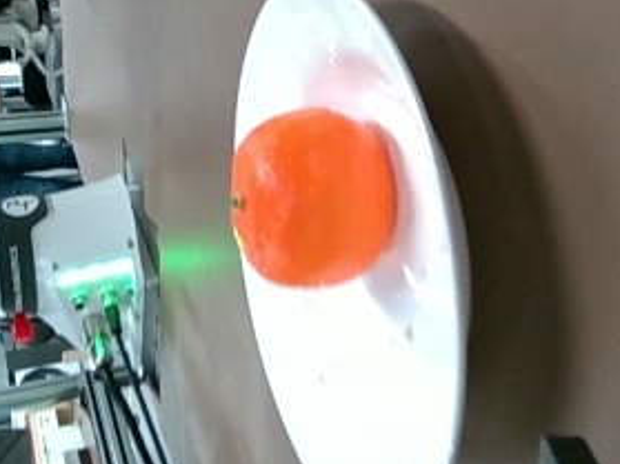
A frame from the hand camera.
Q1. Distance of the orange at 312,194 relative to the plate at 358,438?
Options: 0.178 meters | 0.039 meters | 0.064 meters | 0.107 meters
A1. 0.107 meters

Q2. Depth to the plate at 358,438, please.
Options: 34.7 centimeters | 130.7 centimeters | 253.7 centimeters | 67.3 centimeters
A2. 34.7 centimeters

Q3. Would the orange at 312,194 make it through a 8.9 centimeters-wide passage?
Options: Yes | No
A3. Yes

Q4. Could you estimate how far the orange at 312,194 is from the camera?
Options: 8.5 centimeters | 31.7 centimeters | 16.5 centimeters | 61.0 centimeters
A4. 31.7 centimeters

